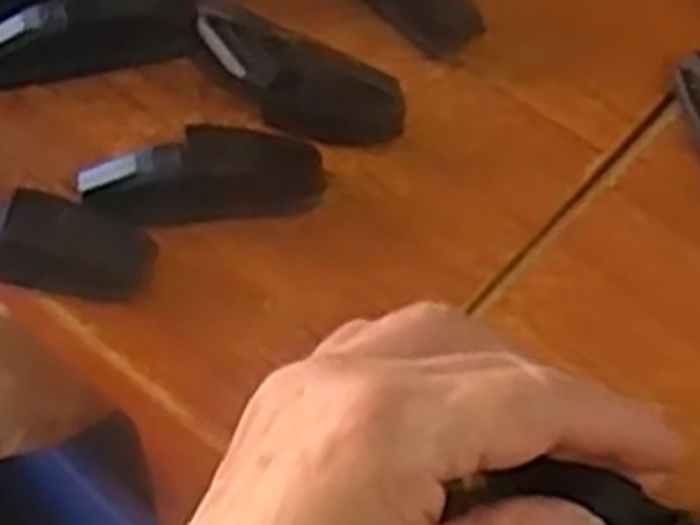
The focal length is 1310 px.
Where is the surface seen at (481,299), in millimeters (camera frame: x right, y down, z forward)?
(39, 11, 397)

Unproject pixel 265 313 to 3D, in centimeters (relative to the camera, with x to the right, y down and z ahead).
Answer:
(-2.6, 1.5, 39.6)

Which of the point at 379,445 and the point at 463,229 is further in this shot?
the point at 463,229

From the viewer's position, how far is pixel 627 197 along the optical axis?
16.50 inches

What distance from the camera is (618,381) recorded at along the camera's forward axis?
385 mm

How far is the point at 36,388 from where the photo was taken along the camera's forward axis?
58.9cm

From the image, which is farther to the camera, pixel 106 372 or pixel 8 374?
pixel 8 374

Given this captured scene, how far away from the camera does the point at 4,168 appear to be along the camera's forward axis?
409 mm

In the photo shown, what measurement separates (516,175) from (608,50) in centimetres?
6.2

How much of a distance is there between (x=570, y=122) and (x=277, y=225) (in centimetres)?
10.4

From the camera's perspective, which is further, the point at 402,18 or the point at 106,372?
the point at 402,18

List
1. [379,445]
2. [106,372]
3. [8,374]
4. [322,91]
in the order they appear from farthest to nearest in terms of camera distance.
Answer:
[8,374] > [322,91] > [106,372] > [379,445]

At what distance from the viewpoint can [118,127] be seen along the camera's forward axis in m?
0.425

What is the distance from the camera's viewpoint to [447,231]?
0.413 metres

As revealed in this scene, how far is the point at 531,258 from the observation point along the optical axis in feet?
1.335

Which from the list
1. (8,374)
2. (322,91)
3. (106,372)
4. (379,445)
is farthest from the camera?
(8,374)

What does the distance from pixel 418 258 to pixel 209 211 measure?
0.218 ft

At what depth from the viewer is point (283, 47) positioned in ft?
1.398

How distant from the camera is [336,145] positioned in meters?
0.423

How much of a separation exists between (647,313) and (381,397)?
0.410ft

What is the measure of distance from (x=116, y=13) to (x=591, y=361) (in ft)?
0.648

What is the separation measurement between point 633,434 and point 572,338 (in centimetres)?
6.2

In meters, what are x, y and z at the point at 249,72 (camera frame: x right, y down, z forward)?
(-0.032, -0.061, 0.424)
